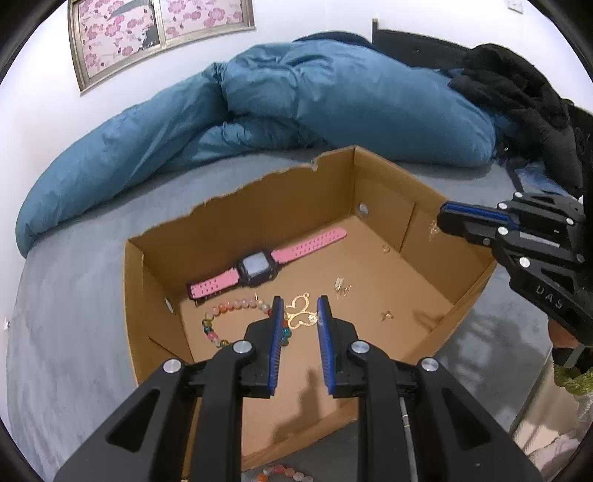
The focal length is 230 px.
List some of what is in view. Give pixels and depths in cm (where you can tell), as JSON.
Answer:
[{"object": "rumpled blue duvet", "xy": [333, 92], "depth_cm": 33.1}, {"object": "grey bedspread", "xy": [74, 315]}, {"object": "open cardboard box", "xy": [237, 222], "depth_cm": 24.7}, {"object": "gold butterfly-shaped charm", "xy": [298, 315], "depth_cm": 23.9}, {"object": "pink-strapped watch", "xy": [259, 265], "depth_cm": 26.9}]

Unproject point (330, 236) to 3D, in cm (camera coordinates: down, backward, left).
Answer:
(-1.8, -31.0, -4.5)

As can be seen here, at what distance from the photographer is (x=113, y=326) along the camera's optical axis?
0.226 m

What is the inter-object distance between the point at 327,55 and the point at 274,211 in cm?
35.9

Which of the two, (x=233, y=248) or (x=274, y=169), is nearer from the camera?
(x=233, y=248)

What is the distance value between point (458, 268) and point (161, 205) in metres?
0.516

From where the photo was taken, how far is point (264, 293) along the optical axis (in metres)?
0.260

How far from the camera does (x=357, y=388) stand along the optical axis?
2.54 inches

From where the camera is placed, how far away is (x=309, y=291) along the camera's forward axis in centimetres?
25.8

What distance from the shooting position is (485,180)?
16.14 inches

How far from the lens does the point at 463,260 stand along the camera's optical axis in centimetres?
19.5

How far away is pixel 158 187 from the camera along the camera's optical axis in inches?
18.31

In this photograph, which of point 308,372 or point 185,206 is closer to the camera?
point 308,372

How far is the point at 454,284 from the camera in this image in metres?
0.217

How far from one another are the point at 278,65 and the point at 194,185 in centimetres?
31.9

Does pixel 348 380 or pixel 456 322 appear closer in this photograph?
pixel 348 380

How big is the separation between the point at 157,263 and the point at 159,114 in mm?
388

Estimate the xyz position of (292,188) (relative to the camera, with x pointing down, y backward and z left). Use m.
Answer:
(-0.071, -0.259, 0.005)
